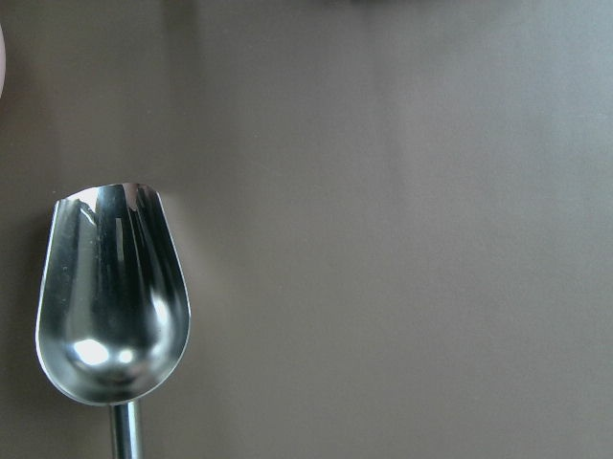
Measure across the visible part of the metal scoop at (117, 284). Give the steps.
Actual size ~ 14.9 cm
Opposite edges: (103, 404), (130, 183)
Apparent size = sqrt((130 - 103)**2 + (404 - 183)**2) = 223 px
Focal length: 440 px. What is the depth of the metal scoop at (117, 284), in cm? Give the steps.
Distance from the camera = focal length * actual size / apparent size = 440 * 14.9 / 223 = 29.4 cm
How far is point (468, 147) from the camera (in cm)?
34.7
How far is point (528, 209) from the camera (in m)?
0.349
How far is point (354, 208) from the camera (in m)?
0.339
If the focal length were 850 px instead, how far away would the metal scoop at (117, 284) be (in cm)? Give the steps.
Distance from the camera = focal length * actual size / apparent size = 850 * 14.9 / 223 = 56.8 cm
